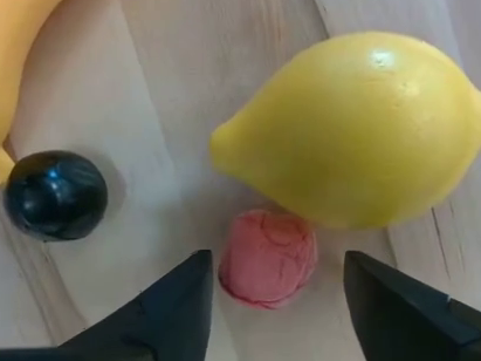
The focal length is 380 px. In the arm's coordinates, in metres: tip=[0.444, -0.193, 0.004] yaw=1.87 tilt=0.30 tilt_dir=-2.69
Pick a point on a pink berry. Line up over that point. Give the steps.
Pink berry: at (269, 256)
Spot straight below the gripper: (289, 266)
Error right in the image ≈ -0.005 m
Error up in the image ≈ 0.007 m
Image right, in the arm's axes = (cos(yaw), sin(yaw)) = (cos(1.87), sin(1.87)) = (-0.295, 0.956)
Image up, in the arm's axes = (-sin(yaw), cos(yaw)) = (-0.956, -0.295)
Move = error right * image right + error up * image up = -0.005 * (-0.295, 0.956) + 0.007 * (-0.956, -0.295) = (-0.005, -0.007) m
New position = tip + move = (0.444, -0.193) + (-0.005, -0.007) = (0.439, -0.200) m
Distance to move = sqrt((-0.005)^2 + (-0.007)^2) = 0.009 m
Lined up already (within 0.02 m)? 0.009 < 0.02, so yes
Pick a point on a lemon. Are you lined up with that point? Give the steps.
Lemon: at (359, 125)
Spot straight below the gripper: (289, 266)
Error right in the image ≈ 0.012 m
Error up in the image ≈ 0.036 m
Image right, in the arm's axes = (cos(yaw), sin(yaw)) = (cos(1.87), sin(1.87)) = (-0.295, 0.956)
Image up, in the arm's axes = (-sin(yaw), cos(yaw)) = (-0.956, -0.295)
Move = error right * image right + error up * image up = 0.012 * (-0.295, 0.956) + 0.036 * (-0.956, -0.295) = (-0.038, 0.001) m
New position = tip + move = (0.444, -0.193) + (-0.038, 0.001) = (0.406, -0.192) m
Distance to move = sqrt((-0.038)^2 + 0.001^2) = 0.038 m
Lined up (within 0.02 m)? 0.038 >= 0.02, so no
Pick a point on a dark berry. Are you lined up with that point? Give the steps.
Dark berry: at (56, 193)
Spot straight below the gripper: (289, 266)
Error right in the image ≈ -0.058 m
Error up in the image ≈ 0.021 m
Image right, in the arm's axes = (cos(yaw), sin(yaw)) = (cos(1.87), sin(1.87)) = (-0.295, 0.956)
Image up, in the arm's axes = (-sin(yaw), cos(yaw)) = (-0.956, -0.295)
Move = error right * image right + error up * image up = -0.058 * (-0.295, 0.956) + 0.021 * (-0.956, -0.295) = (-0.003, -0.062) m
New position = tip + move = (0.444, -0.193) + (-0.003, -0.062) = (0.441, -0.255) m
Distance to move = sqrt((-0.003)^2 + (-0.062)^2) = 0.062 m
Lined up (within 0.02 m)? 0.062 >= 0.02, so no
